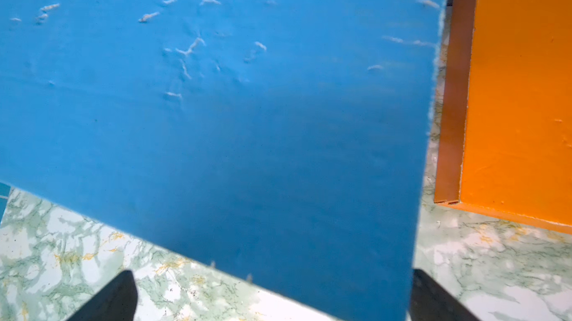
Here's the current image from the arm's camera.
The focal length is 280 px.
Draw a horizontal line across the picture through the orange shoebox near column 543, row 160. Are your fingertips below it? Yes.
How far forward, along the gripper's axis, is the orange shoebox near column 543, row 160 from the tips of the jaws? The orange shoebox near column 543, row 160: 15.6 cm.
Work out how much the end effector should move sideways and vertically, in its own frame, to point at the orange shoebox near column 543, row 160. Shift 25.5 cm to the right and 5.2 cm down.
